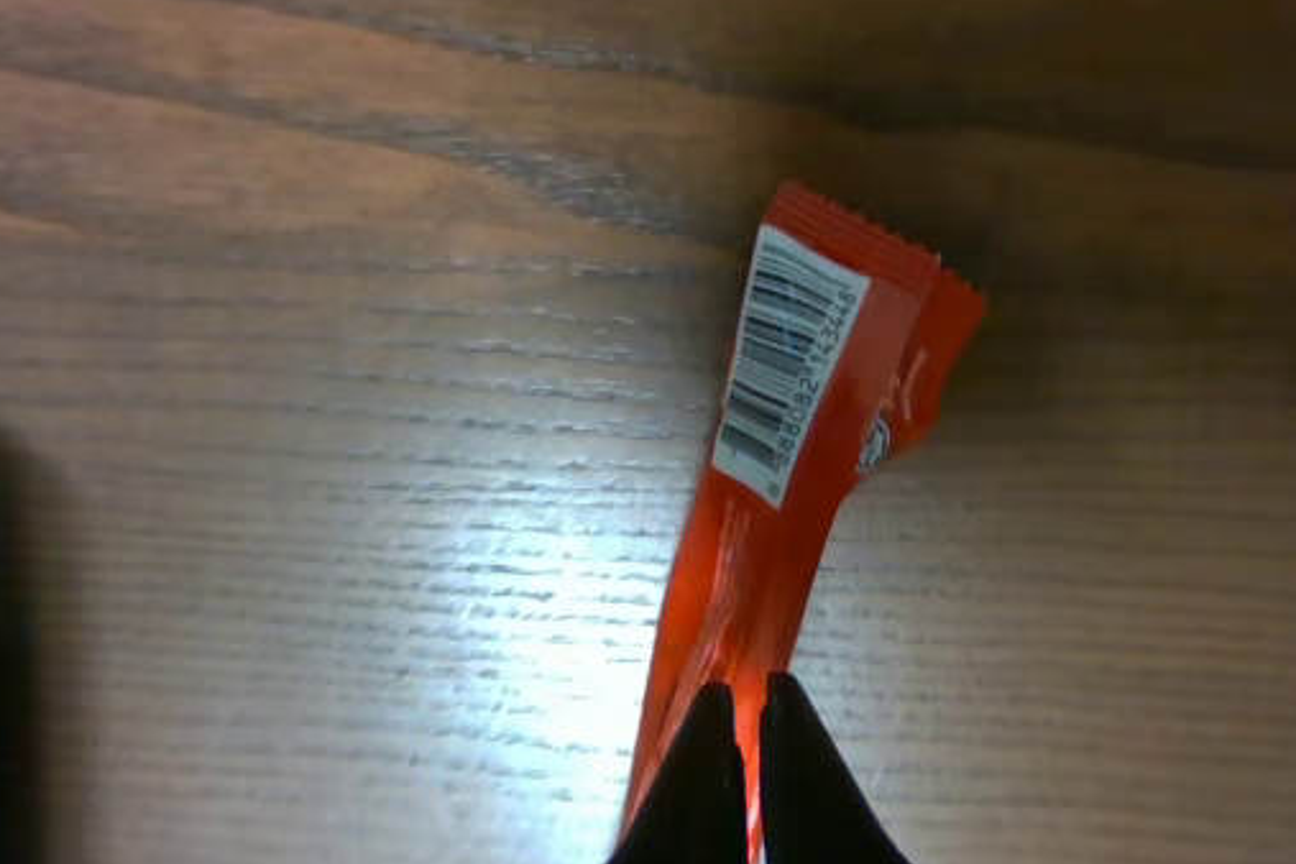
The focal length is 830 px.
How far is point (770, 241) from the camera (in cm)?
11.6
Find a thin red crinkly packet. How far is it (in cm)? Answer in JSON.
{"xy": [865, 313], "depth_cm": 11.4}
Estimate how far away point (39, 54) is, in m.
0.118
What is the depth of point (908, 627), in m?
0.134
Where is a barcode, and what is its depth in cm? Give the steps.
Pixel: (806, 292)
Edge pixels: (727, 475), (816, 254)
Span in pixels = √((816 − 727)² + (475 − 254)²) = 238 px
Actual span ≈ 3.5 cm
Depth = focal length × actual span ÷ span in pixels = 830 × 3.5 ÷ 238 = 12.2 cm
